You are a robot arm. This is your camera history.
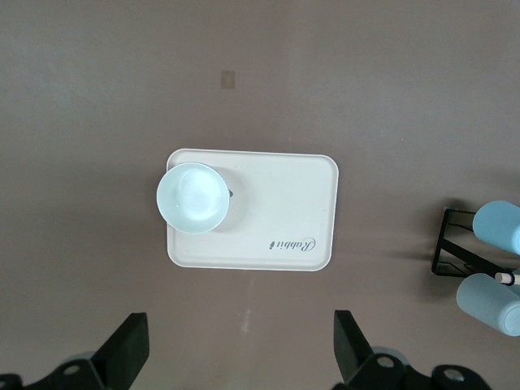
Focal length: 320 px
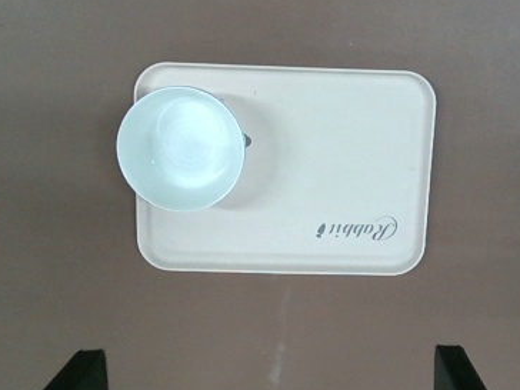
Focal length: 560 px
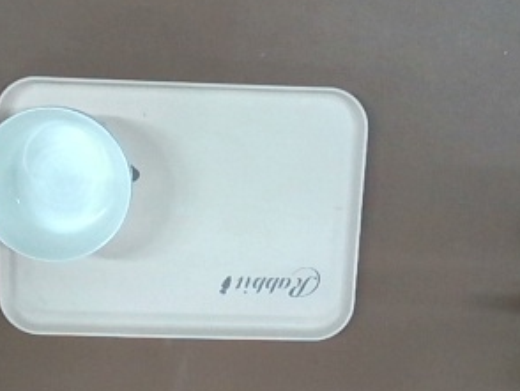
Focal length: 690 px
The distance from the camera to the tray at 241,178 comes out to 57.9 centimetres.
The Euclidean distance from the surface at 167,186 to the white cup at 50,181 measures 9.6 centimetres.
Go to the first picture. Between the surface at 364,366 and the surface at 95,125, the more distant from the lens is the surface at 95,125.
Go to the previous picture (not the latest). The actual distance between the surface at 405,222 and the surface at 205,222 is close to 21.4 centimetres.
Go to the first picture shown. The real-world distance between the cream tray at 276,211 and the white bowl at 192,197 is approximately 15.3 centimetres.
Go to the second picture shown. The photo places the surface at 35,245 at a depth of 61.9 centimetres.
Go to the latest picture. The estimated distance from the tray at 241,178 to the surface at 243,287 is 9.7 centimetres.
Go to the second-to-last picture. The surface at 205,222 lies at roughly 60.0 centimetres from the camera.
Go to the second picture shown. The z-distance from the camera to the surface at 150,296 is 62.8 centimetres.
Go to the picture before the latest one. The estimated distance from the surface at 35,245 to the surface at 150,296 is 13.4 centimetres.
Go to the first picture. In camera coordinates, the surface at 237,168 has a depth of 56.5 centimetres.
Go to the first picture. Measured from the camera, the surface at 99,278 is 59.7 centimetres away.
